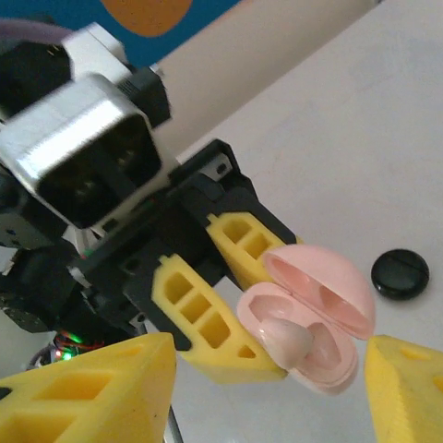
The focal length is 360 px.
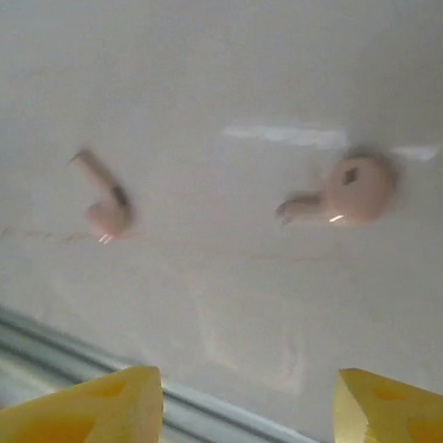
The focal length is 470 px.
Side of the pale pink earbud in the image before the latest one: right.
